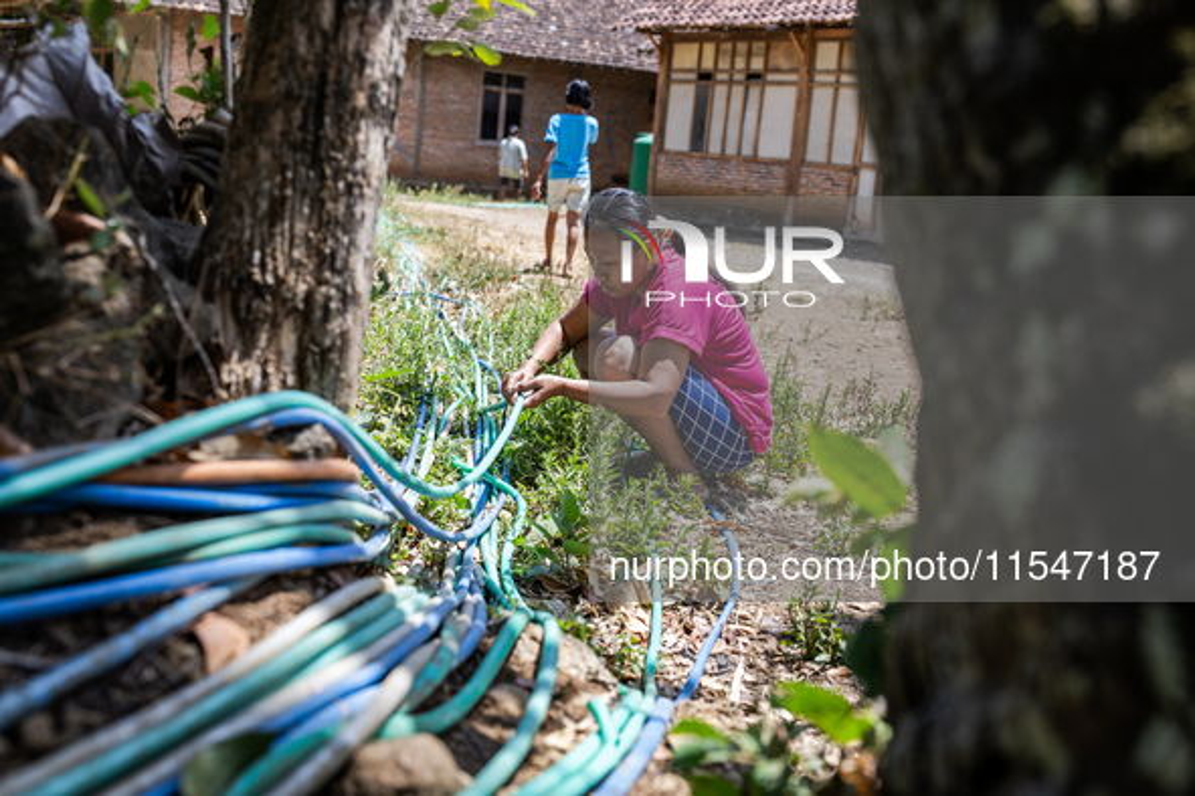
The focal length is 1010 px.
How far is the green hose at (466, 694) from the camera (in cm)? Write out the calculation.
Endpoints: (379, 739), (530, 610)
True size ≈ 32.8 cm
Size in pixels = √((530 − 379)² + (739 − 610)²) = 199 px
Distance = focal length × true size ÷ size in pixels = 1010 × 32.8 ÷ 199 = 166.5 cm
